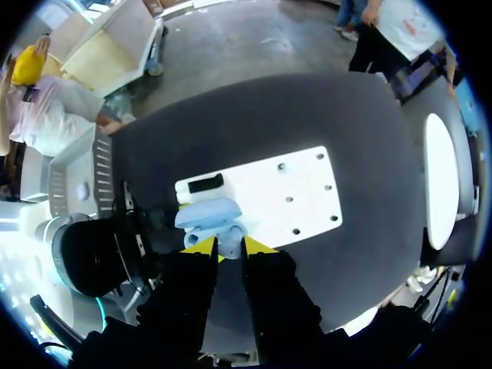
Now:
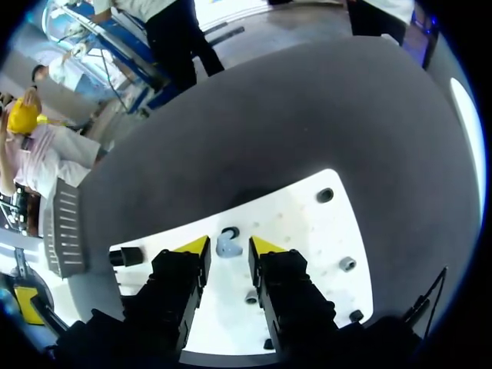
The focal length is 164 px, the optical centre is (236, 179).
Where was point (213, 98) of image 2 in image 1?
[271, 94]
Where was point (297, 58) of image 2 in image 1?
[320, 83]
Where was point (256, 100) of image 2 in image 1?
[296, 104]
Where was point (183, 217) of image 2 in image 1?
[255, 158]
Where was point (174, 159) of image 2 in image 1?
[247, 125]
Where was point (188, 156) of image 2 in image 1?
[258, 125]
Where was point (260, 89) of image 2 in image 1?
[299, 98]
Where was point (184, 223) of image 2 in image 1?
[256, 161]
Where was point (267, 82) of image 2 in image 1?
[302, 95]
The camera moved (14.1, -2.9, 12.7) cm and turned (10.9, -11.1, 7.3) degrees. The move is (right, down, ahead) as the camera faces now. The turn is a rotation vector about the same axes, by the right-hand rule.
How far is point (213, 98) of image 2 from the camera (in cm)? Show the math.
In image 1: (271, 94)
Lens distortion: too large to triangulate
Depth by eye: about 18.5 cm
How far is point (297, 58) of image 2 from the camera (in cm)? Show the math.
In image 1: (320, 83)
Lens distortion: too large to triangulate
Depth by eye: about 16.3 cm
